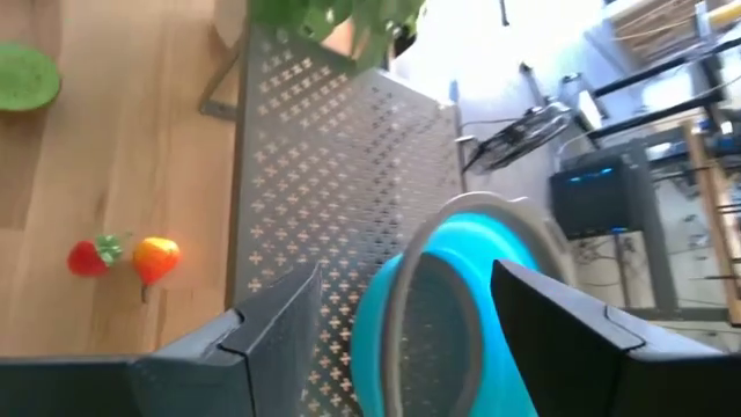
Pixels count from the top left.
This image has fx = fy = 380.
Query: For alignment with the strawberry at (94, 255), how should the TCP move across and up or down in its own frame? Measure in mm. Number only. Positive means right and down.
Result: -216, 69
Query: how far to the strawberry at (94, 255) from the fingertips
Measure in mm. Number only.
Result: 267
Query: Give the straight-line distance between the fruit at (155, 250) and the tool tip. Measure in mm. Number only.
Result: 252
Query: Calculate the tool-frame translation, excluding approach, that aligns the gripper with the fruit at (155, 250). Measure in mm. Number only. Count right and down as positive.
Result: -181, 74
